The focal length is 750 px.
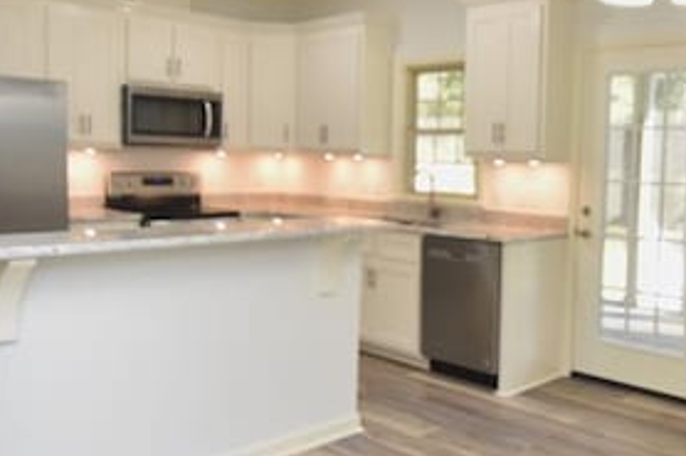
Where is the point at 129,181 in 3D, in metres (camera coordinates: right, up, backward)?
(-1.54, 0.37, -5.80)

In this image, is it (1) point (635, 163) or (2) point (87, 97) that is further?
(2) point (87, 97)

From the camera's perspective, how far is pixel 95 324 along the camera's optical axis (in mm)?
2925

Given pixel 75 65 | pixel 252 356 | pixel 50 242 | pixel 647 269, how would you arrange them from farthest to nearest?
pixel 75 65, pixel 647 269, pixel 252 356, pixel 50 242

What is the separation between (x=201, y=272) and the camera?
3180mm

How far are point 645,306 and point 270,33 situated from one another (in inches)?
141

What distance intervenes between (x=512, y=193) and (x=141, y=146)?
8.85 feet

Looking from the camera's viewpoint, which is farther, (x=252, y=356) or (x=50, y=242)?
(x=252, y=356)

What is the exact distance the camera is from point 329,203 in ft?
21.0

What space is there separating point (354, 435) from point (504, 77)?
7.50 ft

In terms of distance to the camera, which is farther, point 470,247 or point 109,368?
point 470,247

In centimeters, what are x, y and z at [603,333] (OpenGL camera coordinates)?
(164, -66, -454)

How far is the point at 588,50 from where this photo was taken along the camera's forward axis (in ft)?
14.4

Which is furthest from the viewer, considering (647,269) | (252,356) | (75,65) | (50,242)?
(75,65)

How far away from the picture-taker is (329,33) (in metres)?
5.73

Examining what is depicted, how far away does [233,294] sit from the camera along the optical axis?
3.30 meters

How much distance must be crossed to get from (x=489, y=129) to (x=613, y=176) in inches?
32.5

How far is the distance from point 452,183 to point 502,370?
1.55m

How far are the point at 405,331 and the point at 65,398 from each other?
8.25 ft

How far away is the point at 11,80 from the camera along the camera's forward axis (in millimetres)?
3813

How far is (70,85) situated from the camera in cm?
520

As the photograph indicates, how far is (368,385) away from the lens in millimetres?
4603

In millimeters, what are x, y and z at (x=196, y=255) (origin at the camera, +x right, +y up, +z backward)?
(-573, -100, -3158)
